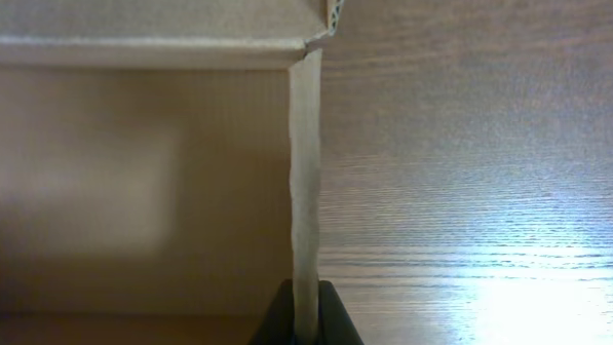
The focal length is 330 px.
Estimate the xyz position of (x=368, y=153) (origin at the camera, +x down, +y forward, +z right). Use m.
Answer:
(-0.014, 0.254, 0.047)

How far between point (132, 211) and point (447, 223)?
0.715 feet

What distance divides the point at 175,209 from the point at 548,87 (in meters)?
0.26

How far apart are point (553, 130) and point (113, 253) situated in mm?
293

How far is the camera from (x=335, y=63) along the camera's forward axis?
0.793ft

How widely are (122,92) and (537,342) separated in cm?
34.7

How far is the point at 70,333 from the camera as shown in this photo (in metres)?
0.17

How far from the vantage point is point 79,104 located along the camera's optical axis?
0.503 feet

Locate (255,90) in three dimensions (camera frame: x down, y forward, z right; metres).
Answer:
(-0.037, 0.150, -0.023)

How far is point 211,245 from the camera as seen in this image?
0.17 m

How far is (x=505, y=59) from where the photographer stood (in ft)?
0.75

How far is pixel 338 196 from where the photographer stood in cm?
26.3

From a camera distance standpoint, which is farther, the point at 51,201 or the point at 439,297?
the point at 439,297

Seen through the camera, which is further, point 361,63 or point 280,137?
point 361,63

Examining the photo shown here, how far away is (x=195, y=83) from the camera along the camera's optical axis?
150 mm

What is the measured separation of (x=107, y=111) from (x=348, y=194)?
0.17 m

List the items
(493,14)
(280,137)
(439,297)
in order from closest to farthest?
1. (280,137)
2. (493,14)
3. (439,297)

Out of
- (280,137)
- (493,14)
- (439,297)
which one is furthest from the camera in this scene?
(439,297)

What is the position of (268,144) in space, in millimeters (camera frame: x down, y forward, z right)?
(-13, 156, -18)

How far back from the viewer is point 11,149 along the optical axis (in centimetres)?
15.9

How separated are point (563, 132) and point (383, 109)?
0.13m

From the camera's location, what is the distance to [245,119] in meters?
0.15
